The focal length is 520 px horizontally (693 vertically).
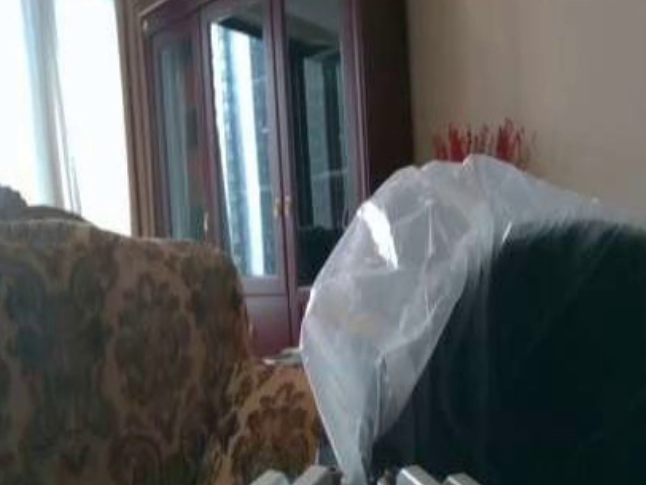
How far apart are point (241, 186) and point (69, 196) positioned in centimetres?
100.4

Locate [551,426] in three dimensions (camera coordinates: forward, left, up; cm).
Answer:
(24.1, -10.9, -6.6)

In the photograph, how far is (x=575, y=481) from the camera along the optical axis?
0.241m

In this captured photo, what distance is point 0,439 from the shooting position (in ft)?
2.644

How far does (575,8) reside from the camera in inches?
80.69

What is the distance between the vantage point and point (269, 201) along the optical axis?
2.540m

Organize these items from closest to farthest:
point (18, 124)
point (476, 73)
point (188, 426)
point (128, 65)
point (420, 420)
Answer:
point (420, 420)
point (188, 426)
point (476, 73)
point (18, 124)
point (128, 65)

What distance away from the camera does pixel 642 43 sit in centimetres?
190.6

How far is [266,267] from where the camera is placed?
255.9 centimetres

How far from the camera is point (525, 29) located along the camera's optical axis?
2.168 meters

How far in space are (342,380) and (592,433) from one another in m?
0.138

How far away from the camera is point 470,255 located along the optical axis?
20.6cm

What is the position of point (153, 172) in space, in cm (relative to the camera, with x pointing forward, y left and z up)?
(312.8, 101.6, 31.2)

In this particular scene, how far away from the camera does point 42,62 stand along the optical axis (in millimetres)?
2860

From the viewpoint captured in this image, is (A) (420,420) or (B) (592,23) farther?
(B) (592,23)

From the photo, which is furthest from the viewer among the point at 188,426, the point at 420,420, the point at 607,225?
the point at 188,426

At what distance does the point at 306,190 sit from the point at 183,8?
1126 mm

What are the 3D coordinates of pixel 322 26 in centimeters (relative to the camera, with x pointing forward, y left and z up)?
(231.1, 0.5, 70.8)

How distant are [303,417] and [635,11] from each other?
178.1cm

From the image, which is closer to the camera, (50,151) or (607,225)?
(607,225)

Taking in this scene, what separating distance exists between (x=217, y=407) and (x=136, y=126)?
237.9 centimetres

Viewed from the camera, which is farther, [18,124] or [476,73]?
[18,124]

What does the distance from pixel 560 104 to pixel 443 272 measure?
2130 mm
